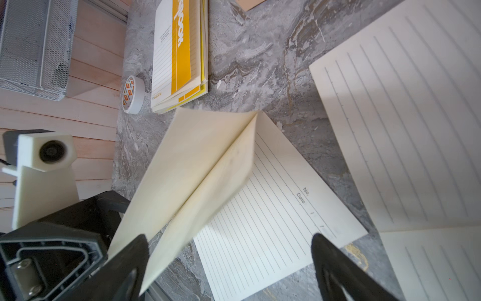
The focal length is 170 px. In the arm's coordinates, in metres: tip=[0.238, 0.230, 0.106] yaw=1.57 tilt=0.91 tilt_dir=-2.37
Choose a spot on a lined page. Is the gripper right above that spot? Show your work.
Lined page: at (273, 209)
Spot straight below the gripper: (296, 215)
Offset right in the picture ≈ -0.025 m
Offset up in the picture ≈ 0.002 m
Picture right, in the arm's axes = (cos(yaw), sin(yaw)) = (cos(1.57), sin(1.57)) = (0.001, 1.000)
Picture up, in the arm's axes = (-sin(yaw), cos(yaw)) = (-1.000, 0.001)
Move = offset right × picture right + offset up × picture up = -0.025 × (0.001, 1.000) + 0.002 × (-1.000, 0.001) = (-0.002, -0.025) m
Goal = tip + move = (0.238, 0.230) + (-0.002, -0.025) = (0.236, 0.205) m
Length of the move = √((-0.002)² + (-0.025)²) = 0.025 m
Lined up (within 0.02 m)? 0.025 ≥ 0.02, so no
